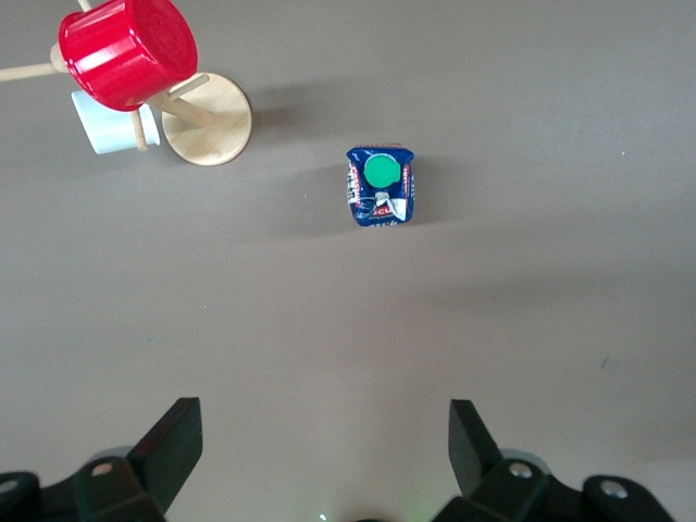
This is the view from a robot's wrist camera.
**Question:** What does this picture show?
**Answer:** It shows a gray surface with mugs on a wooden stand and a small blue package with a green circle on top, seen from above two black gripper fingers.

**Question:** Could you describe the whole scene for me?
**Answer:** A plain gray surface fills most of the view, with a red mug and a pale blue-white mug hanging on a wooden stand at the upper left. A small dark blue package with a round green spot sits near the upper middle. Two black gripper fingers reach in from the bottom corners.

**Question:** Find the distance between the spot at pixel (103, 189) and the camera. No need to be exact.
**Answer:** Roughly 24 in.

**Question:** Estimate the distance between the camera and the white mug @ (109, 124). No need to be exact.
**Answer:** Maybe 16 in.

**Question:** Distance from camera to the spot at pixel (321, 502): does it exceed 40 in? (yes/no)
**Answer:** no

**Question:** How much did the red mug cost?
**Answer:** Can't tell from the photo.

